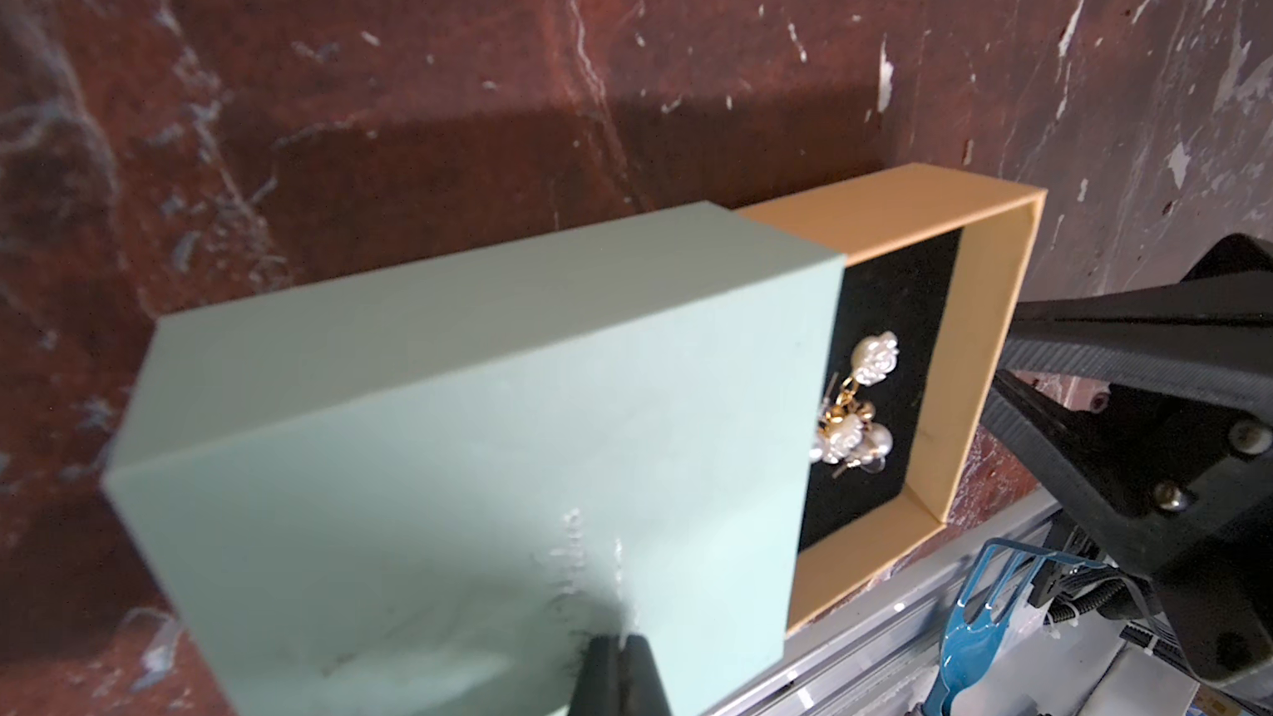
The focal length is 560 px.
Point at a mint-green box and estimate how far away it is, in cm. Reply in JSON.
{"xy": [446, 465], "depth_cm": 6.4}
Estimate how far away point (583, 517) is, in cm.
7.8
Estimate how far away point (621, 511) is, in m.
0.082
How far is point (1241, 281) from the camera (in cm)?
13.7
